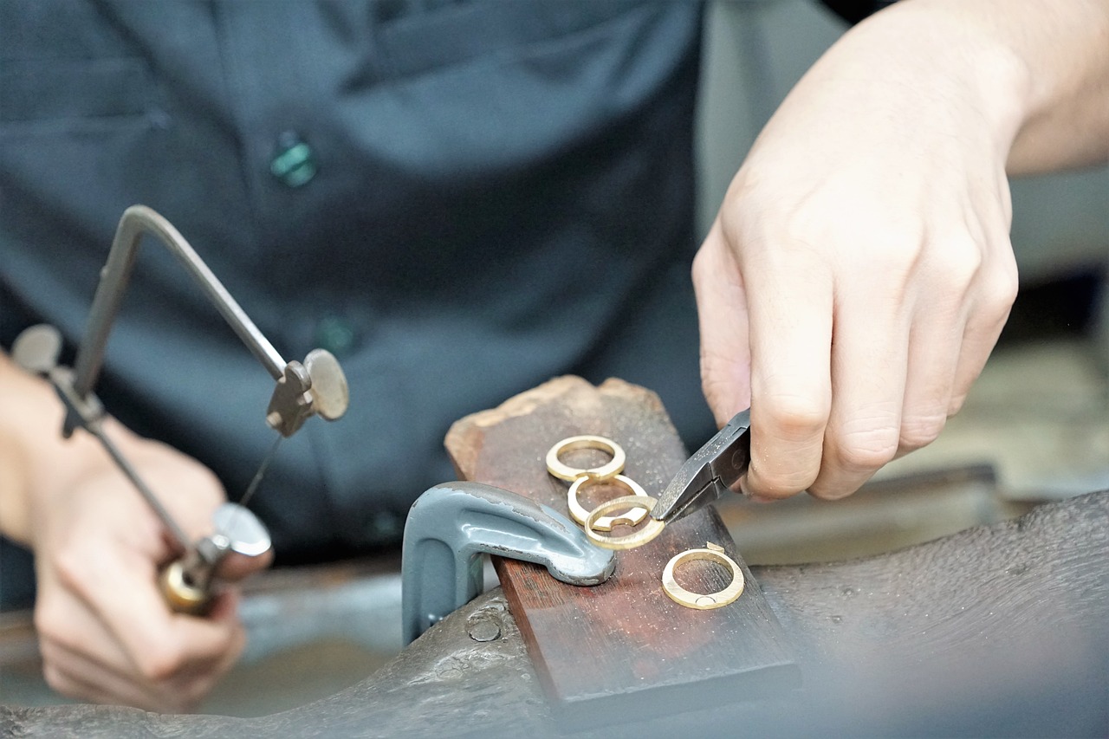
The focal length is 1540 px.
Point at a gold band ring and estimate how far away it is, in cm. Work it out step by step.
Position in the image: (701, 597)
Edge pixels: (662, 581), (742, 578)
Span in pixels = √((742 - 662)² + (581 - 578)²) = 80 px
True span ≈ 2.1 cm
Distance from the camera = focal length · true span / span in pixels = 1540 · 2.1 / 80 = 40.4 cm
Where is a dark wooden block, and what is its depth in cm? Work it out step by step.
Position in the image: (633, 604)
Edge pixels: (517, 398), (700, 703)
Span in pixels = √((700 - 517)² + (703 - 398)²) = 356 px
True span ≈ 9.6 cm
Distance from the camera = focal length · true span / span in pixels = 1540 · 9.6 / 356 = 41.5 cm
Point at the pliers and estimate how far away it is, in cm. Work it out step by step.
Position in the image: (708, 470)
Edge pixels: (661, 521), (749, 408)
Span in pixels = √((749 - 661)² + (521 - 408)²) = 143 px
True span ≈ 4.0 cm
Distance from the camera = focal length · true span / span in pixels = 1540 · 4.0 / 143 = 43.1 cm
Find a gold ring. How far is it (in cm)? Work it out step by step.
Position in the image: (629, 538)
Edge pixels: (586, 529), (660, 521)
Span in pixels = √((660 - 586)² + (529 - 521)²) = 74 px
True span ≈ 2.0 cm
Distance from the camera = focal length · true span / span in pixels = 1540 · 2.0 / 74 = 41.6 cm
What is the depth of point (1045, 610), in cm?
41.1
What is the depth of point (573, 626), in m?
0.407
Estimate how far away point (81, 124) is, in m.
0.610
